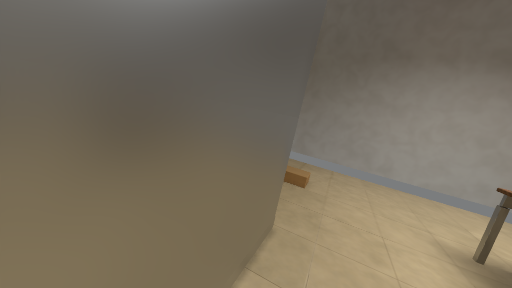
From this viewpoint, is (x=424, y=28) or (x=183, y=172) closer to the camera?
(x=183, y=172)

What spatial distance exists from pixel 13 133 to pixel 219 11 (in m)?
0.433

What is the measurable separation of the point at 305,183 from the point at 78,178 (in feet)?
9.282

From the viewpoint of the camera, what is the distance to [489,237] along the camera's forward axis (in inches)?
71.62

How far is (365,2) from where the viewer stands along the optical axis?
4.756 meters

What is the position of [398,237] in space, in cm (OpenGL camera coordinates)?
(150.2, -98.6, -203.9)

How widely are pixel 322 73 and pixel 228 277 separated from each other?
5384 millimetres

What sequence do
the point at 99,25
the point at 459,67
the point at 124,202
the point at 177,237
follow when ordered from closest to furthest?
the point at 99,25
the point at 124,202
the point at 177,237
the point at 459,67

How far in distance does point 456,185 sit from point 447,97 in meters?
1.974

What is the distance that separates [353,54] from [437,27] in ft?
5.486

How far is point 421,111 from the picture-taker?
4.479m

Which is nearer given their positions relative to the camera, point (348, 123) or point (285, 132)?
point (285, 132)

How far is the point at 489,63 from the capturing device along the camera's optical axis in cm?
396.9

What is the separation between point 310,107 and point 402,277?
14.874 feet

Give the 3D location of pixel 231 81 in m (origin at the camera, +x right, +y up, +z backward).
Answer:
(-0.074, 0.188, -0.581)

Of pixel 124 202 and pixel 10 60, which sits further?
pixel 124 202

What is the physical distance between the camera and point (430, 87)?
438.0cm

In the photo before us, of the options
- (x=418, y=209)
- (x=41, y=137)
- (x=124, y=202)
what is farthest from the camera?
(x=418, y=209)

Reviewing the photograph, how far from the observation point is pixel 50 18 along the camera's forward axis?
0.224m

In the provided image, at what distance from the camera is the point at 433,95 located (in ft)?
14.335

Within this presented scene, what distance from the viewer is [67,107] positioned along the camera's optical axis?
0.258 metres

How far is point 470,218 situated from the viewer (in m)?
3.115

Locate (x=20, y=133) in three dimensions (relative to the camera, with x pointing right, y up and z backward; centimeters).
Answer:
(-27.5, 1.2, -22.6)
